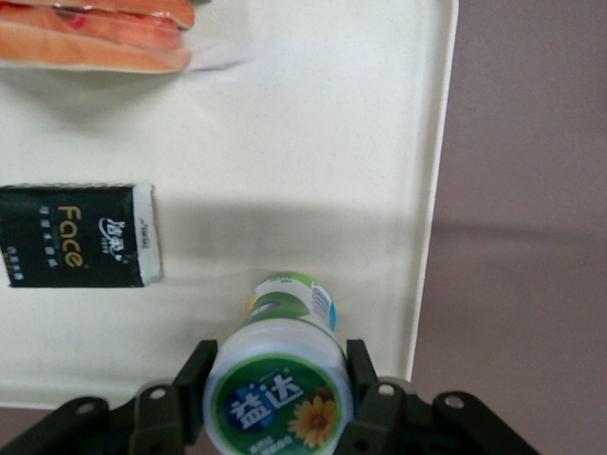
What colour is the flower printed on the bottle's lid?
The flower on the lid is yellow.
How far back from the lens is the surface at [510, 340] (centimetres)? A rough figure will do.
22 centimeters.
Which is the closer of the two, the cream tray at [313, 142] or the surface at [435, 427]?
The surface at [435, 427].
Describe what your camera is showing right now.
A white and green bottle sits between black gripper fingers, with a dark tissue-like packet and a wrapped sandwich-like item on a pale tray.
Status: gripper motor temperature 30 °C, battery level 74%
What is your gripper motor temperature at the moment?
30 °C
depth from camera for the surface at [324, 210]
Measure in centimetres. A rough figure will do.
21 centimeters.
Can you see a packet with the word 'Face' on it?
Yes, there is a packet with 'Face' printed on it.
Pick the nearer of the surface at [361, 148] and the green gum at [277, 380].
The green gum at [277, 380].
